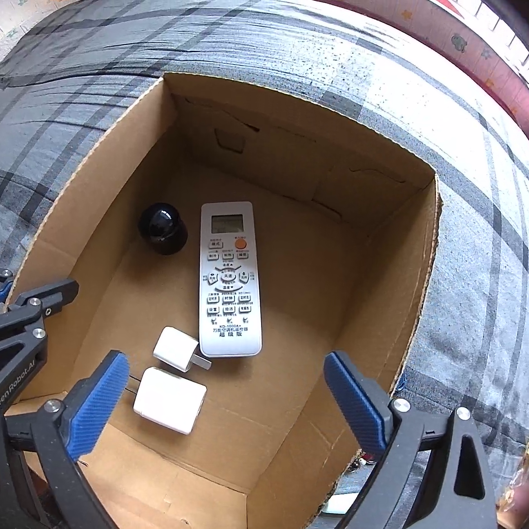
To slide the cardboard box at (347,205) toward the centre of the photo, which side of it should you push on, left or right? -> Right.
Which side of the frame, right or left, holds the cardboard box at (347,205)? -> Right.
